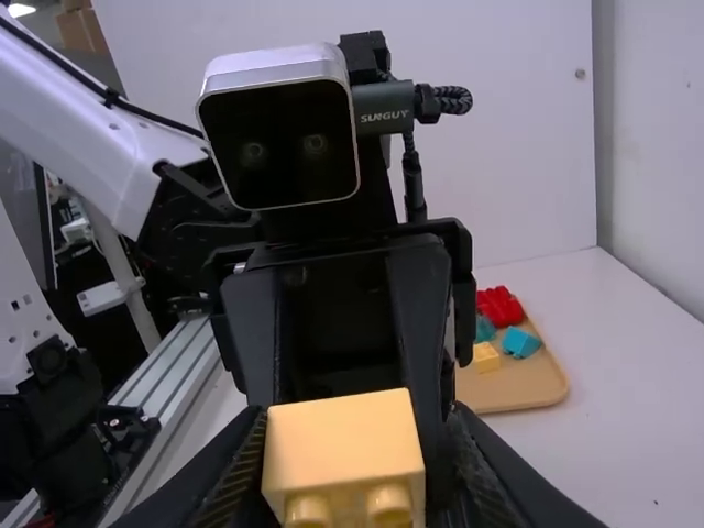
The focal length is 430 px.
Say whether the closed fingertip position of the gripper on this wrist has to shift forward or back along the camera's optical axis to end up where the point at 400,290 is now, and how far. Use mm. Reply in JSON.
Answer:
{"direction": "forward", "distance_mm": 37}

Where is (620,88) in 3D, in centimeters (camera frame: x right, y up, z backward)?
(42.1, 28.4, -67.1)

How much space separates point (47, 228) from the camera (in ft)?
2.579

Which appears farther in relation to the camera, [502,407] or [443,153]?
[443,153]

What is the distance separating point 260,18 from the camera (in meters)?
0.681

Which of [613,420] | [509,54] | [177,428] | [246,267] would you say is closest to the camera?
[246,267]

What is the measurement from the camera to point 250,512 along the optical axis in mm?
80

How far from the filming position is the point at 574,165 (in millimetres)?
751

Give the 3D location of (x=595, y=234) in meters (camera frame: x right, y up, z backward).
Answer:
(0.449, 0.064, -0.794)

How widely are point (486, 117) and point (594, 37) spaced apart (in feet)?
0.645

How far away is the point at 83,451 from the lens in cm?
40.5

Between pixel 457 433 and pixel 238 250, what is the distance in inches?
4.42

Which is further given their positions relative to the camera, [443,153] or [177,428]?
[443,153]

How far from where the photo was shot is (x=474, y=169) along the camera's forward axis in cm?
76.5

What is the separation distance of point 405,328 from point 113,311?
131.0 centimetres

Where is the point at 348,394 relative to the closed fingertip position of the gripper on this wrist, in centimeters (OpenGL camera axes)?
(-0.3, -1.2, -6.8)

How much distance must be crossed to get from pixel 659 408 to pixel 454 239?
0.409 m

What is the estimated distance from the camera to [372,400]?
0.093 m

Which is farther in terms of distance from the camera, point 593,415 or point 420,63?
point 420,63

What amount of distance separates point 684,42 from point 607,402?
439 millimetres

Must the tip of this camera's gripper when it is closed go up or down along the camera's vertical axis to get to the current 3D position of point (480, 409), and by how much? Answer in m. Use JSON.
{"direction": "down", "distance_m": 0.121}

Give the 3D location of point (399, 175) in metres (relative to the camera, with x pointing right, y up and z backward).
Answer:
(0.084, 0.170, -0.783)

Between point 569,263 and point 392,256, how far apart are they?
724 mm

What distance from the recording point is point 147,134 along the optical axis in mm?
254

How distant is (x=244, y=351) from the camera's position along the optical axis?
0.399ft

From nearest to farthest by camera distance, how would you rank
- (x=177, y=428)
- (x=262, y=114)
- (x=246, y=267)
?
1. (x=262, y=114)
2. (x=246, y=267)
3. (x=177, y=428)

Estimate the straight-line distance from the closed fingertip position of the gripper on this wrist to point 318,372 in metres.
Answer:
0.073
